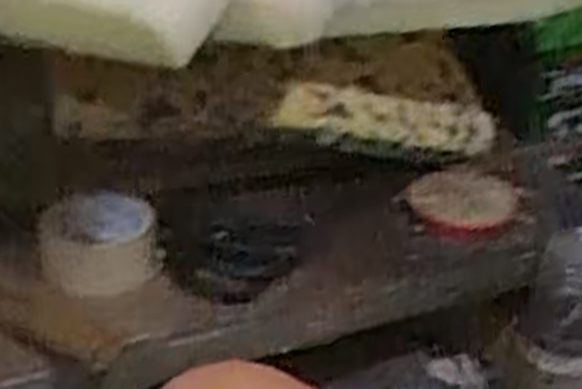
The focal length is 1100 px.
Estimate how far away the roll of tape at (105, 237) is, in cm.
95.4
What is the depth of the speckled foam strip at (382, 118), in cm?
108.9
